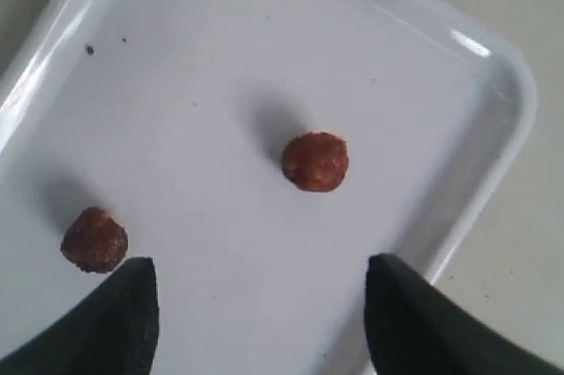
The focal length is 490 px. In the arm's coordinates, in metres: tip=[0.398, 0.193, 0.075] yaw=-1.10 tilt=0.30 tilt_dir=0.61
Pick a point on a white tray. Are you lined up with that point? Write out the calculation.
White tray: pixel (264, 39)
Going straight down, the gripper lands at: (265, 220)
Gap right in the image ≈ -0.003 m
Gap up in the image ≈ 0.079 m
Image right, in the arm's axes = (cos(yaw), sin(yaw)) = (cos(-1.10), sin(-1.10)) = (0.454, -0.891)
Image up, in the arm's axes = (-sin(yaw), cos(yaw)) = (0.891, 0.454)
Move = gap right · image right + gap up · image up = -0.003 · (0.454, -0.891) + 0.079 · (0.891, 0.454) = (0.069, 0.039) m
Target = tip + move = (0.398, 0.193) + (0.069, 0.039) = (0.467, 0.232) m
Length of the move = √(0.069² + 0.039²) = 0.079 m
Lined up (within 0.02 m)? 0.079 ≥ 0.02, so no
